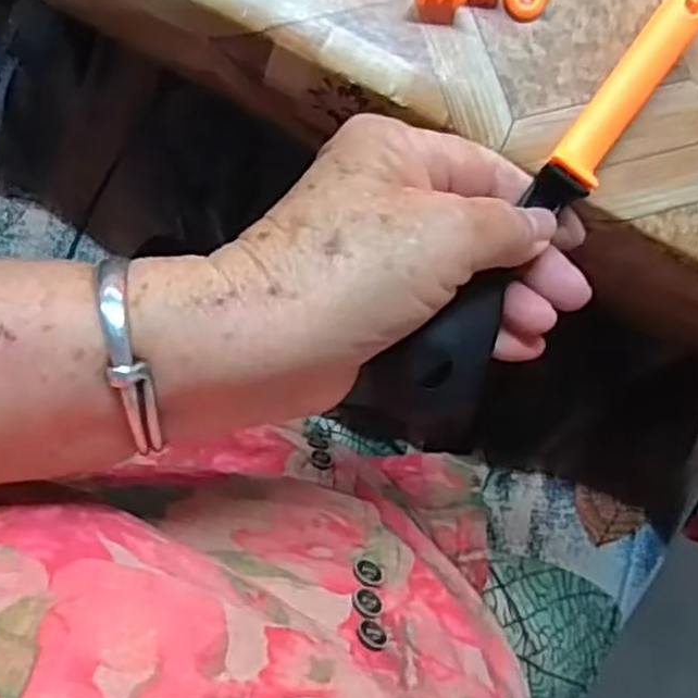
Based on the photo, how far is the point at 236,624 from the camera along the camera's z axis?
21.9 cm

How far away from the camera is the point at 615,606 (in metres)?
0.43

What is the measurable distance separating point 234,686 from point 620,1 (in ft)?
0.83

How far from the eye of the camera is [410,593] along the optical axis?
1.015 ft

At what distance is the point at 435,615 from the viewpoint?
0.31m

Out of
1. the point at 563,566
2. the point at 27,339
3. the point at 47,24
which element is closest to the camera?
the point at 27,339

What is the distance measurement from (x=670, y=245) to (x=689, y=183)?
0.02 metres

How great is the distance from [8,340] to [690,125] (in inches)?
9.12

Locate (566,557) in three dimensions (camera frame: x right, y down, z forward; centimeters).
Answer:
(11.1, 10.7, 41.7)

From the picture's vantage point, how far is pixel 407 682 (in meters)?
0.27

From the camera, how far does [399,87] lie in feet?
0.85

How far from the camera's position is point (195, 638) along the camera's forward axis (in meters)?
0.21

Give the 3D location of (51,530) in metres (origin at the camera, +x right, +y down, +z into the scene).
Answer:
(-0.086, 0.052, 0.222)

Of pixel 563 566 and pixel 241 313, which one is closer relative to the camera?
pixel 241 313

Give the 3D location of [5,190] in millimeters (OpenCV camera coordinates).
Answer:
(-175, -81, 382)

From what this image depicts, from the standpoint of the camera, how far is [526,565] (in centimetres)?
41.4

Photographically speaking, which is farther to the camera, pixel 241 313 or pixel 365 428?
pixel 365 428

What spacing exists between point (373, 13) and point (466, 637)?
23.5 centimetres

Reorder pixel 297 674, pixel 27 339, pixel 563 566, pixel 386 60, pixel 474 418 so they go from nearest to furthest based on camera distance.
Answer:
pixel 27 339 → pixel 297 674 → pixel 386 60 → pixel 563 566 → pixel 474 418

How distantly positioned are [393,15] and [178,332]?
0.14 m

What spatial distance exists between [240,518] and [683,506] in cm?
26.8

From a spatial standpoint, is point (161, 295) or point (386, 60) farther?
point (386, 60)

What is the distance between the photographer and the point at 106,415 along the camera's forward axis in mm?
199
